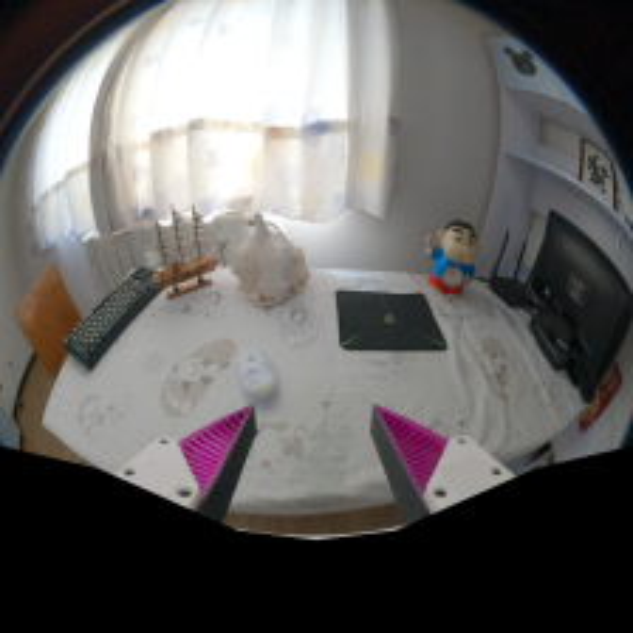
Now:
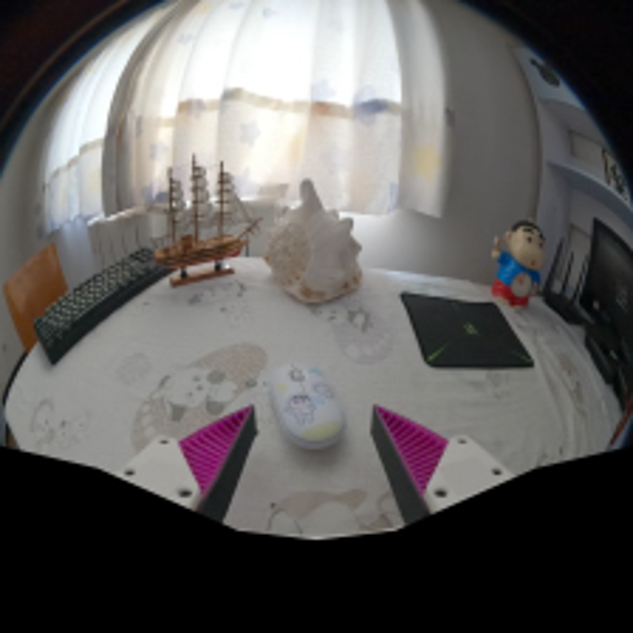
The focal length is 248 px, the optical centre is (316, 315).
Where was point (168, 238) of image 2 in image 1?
[161, 266]
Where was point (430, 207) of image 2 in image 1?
[375, 208]
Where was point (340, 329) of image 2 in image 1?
[284, 324]
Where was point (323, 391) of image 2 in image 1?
[265, 367]
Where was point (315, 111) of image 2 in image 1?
[268, 136]
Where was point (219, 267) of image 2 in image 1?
[201, 280]
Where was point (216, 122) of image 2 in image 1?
[185, 148]
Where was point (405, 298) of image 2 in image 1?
[339, 295]
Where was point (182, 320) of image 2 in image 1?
[180, 326]
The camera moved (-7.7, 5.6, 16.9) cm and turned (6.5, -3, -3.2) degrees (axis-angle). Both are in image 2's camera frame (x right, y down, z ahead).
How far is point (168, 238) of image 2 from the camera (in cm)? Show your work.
In image 1: (161, 266)
Lens distortion: too large to triangulate
Estimated depth ≈ 36.2 cm
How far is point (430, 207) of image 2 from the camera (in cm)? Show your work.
In image 1: (375, 208)
Lens distortion: too large to triangulate
Estimated depth ≈ 61.1 cm
